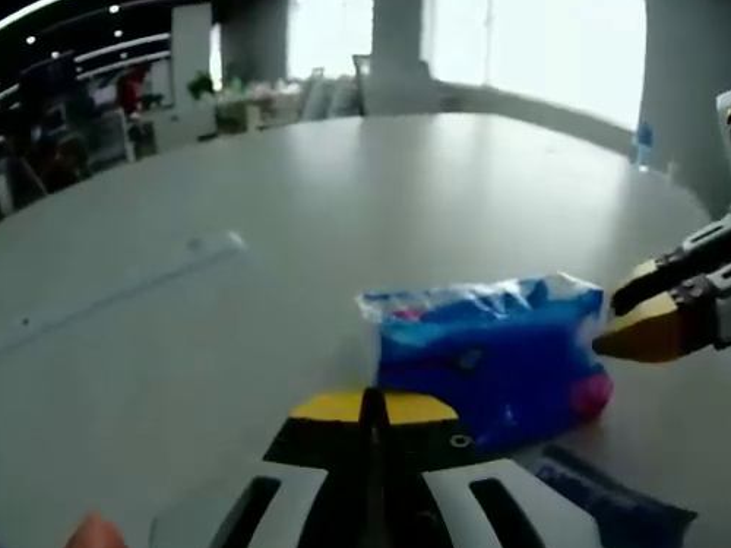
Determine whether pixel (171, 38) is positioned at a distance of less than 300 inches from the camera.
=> Yes
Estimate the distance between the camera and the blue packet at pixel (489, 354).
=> 4.6 inches
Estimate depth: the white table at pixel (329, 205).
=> 13.3 inches
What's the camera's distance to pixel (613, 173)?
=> 24.5 inches
